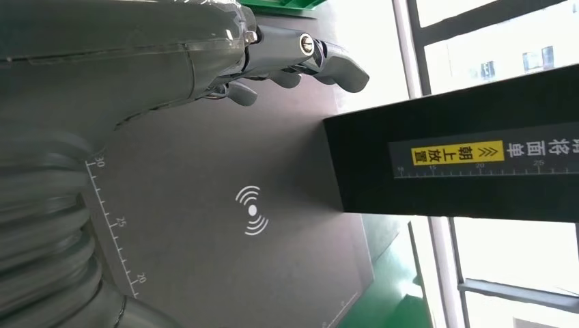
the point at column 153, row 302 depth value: 21 centimeters
